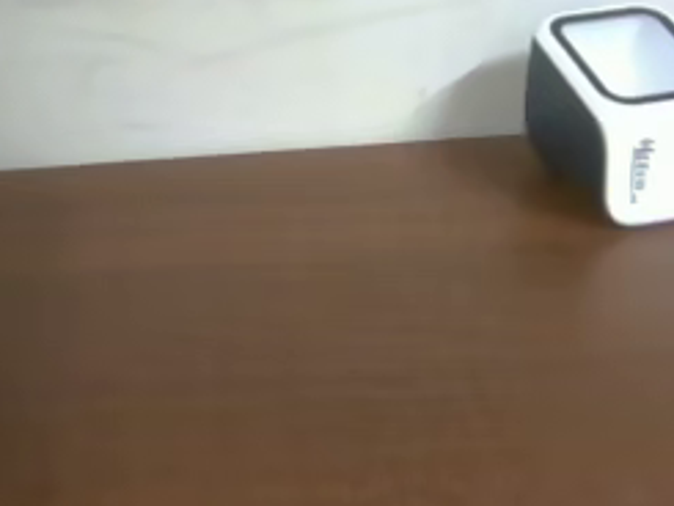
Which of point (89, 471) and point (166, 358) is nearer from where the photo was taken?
point (89, 471)

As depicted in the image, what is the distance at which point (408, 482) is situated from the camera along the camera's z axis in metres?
0.35

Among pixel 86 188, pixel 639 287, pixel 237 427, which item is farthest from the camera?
pixel 86 188

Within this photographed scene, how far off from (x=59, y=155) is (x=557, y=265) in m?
0.35

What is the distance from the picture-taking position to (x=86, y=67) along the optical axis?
0.60 metres

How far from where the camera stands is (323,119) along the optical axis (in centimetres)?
63.6

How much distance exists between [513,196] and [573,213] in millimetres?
37

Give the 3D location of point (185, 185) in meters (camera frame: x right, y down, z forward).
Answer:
(-0.101, -0.045, 0.590)

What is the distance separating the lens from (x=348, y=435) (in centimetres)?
37.5

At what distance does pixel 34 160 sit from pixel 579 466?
0.43 m

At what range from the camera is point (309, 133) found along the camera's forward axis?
639mm

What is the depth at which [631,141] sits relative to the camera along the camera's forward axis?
510 mm

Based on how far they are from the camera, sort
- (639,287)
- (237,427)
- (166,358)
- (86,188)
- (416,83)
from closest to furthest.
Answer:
(237,427)
(166,358)
(639,287)
(86,188)
(416,83)

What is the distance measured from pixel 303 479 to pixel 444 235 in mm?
212

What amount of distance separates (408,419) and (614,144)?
8.36 inches

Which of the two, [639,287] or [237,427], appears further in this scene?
[639,287]

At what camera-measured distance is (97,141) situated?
623 millimetres

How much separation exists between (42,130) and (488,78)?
12.21 inches

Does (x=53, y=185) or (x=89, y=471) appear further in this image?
(x=53, y=185)

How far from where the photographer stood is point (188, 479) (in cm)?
35.1

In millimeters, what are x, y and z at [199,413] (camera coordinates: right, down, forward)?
(-60, 70, 385)

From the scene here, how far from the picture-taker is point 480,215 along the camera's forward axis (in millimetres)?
546

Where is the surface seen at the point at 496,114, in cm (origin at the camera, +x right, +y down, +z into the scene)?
(10.6, -9.6, 64.8)
